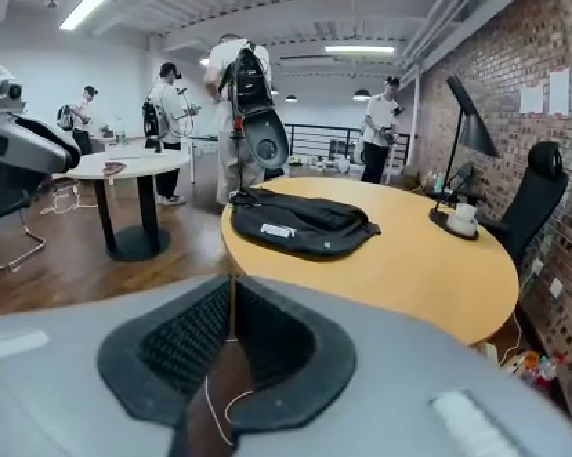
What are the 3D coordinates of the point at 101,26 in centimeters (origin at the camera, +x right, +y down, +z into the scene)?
(-288.7, -320.6, 147.9)

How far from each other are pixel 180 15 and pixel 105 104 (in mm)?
2383

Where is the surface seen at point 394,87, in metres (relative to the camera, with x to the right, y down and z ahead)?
(1.594, -1.787, 2.396)

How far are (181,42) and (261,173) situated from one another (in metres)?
4.087

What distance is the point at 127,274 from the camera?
4.082 ft

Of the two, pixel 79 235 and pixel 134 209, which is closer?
pixel 79 235

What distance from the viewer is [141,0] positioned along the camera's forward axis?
1220 millimetres

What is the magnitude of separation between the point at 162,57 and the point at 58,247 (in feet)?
15.385

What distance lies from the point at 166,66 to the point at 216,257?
212.7 cm

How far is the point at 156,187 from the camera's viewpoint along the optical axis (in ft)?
7.185

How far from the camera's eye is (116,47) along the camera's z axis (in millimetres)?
2231

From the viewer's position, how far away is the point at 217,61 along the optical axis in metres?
1.112

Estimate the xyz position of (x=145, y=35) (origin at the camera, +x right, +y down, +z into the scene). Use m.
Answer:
(-2.959, -4.249, 2.637)

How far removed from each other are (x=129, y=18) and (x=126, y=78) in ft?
4.215

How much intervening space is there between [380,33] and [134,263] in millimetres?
6007

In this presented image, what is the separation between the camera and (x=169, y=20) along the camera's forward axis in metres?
2.310

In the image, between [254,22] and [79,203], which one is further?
[254,22]

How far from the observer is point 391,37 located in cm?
350.1

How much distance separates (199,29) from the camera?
2.672 m

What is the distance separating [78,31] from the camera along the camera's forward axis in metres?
1.378
